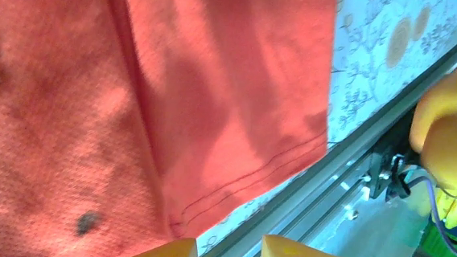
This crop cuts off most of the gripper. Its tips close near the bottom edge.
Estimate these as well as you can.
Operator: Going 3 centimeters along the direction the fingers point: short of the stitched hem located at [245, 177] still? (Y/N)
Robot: Y.
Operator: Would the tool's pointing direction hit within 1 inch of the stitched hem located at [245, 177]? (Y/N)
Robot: Y.
